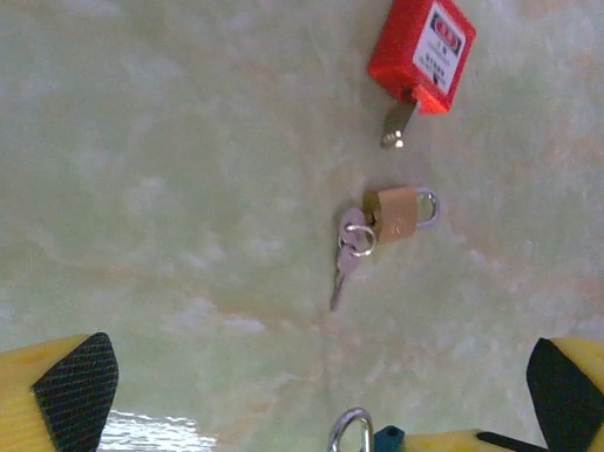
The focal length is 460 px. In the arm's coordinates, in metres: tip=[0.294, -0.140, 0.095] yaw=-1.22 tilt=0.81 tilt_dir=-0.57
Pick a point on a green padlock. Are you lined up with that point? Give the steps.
Green padlock: at (388, 447)
Going straight down, the gripper lands at: (174, 261)
Gap right in the image ≈ 0.068 m
Gap up in the image ≈ -0.075 m
Image right, in the arm's axes = (cos(yaw), sin(yaw)) = (cos(-1.22), sin(-1.22)) = (0.344, -0.939)
Image up, in the arm's axes = (-sin(yaw), cos(yaw)) = (0.939, 0.344)
Move = gap right × image right + gap up × image up = 0.068 × (0.344, -0.939) + (-0.075) × (0.939, 0.344) = (-0.047, -0.090) m
Goal = tip + move = (0.294, -0.140) + (-0.047, -0.090) = (0.247, -0.230) m
Length of the move = √((-0.047)² + (-0.090)²) = 0.102 m
Lined up (within 0.02 m)? 0.102 ≥ 0.02, so no
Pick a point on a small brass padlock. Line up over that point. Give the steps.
Small brass padlock: at (395, 214)
Going straight down, the gripper lands at: (174, 261)
Gap right in the image ≈ 0.097 m
Gap up in the image ≈ 0.010 m
Image right, in the arm's axes = (cos(yaw), sin(yaw)) = (cos(-1.22), sin(-1.22)) = (0.344, -0.939)
Image up, in the arm's axes = (-sin(yaw), cos(yaw)) = (0.939, 0.344)
Move = gap right × image right + gap up × image up = 0.097 × (0.344, -0.939) + 0.010 × (0.939, 0.344) = (0.043, -0.088) m
Goal = tip + move = (0.294, -0.140) + (0.043, -0.088) = (0.337, -0.228) m
Length of the move = √(0.043² + (-0.088)²) = 0.098 m
Already lined up (within 0.02 m)? 0.098 ≥ 0.02, so no
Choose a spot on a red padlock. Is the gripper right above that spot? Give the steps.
Red padlock: at (421, 47)
Going straight down, the gripper lands at: (174, 261)
Gap right in the image ≈ 0.096 m
Gap up in the image ≈ 0.083 m
Image right, in the arm's axes = (cos(yaw), sin(yaw)) = (cos(-1.22), sin(-1.22)) = (0.344, -0.939)
Image up, in the arm's axes = (-sin(yaw), cos(yaw)) = (0.939, 0.344)
Move = gap right × image right + gap up × image up = 0.096 × (0.344, -0.939) + 0.083 × (0.939, 0.344) = (0.111, -0.062) m
Goal = tip + move = (0.294, -0.140) + (0.111, -0.062) = (0.405, -0.202) m
Length of the move = √(0.111² + (-0.062)²) = 0.127 m
Lined up (within 0.02 m)? 0.127 ≥ 0.02, so no
